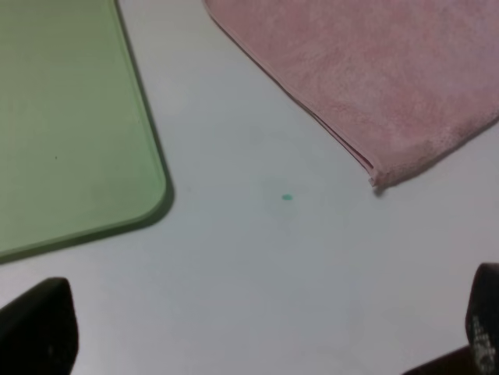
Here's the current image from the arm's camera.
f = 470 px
(1) Give a pixel on the towel, and its distance along the optical axis in m.
Solution: (374, 70), 0.495 m
(2) Locate the tray with one point.
Solution: (71, 117)
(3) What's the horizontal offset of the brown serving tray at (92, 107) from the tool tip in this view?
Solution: no brown serving tray visible
